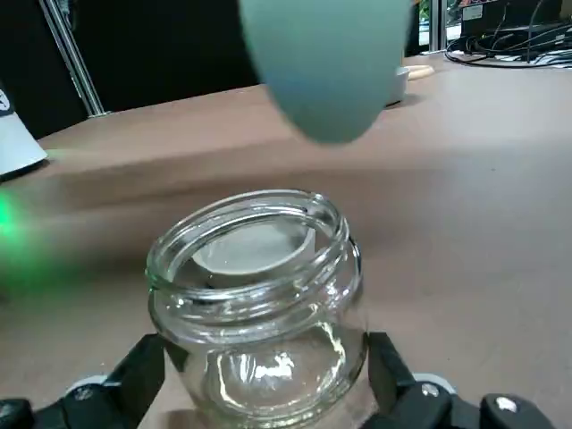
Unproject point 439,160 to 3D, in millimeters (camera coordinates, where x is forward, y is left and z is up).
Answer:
(337, -149, 54)

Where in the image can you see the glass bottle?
[260,313]

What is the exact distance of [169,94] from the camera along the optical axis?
1.188 meters

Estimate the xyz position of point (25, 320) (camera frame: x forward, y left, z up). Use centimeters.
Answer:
(22.2, 16.9, -6.8)

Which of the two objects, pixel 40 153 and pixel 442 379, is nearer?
pixel 442 379

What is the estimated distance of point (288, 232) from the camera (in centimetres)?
15.0

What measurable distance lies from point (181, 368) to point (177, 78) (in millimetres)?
1203

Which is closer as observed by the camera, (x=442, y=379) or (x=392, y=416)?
(x=392, y=416)

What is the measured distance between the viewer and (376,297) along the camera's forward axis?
0.186 meters

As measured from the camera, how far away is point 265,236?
15.2 cm

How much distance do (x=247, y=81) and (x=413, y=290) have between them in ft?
3.617

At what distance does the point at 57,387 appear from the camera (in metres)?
0.169

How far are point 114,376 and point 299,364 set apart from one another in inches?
2.40

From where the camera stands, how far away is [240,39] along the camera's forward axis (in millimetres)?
1099

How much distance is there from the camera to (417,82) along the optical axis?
70.8cm

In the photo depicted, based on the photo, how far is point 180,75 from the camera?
1.159 m

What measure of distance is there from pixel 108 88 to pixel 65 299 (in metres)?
1.178

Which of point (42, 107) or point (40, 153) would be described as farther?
point (42, 107)
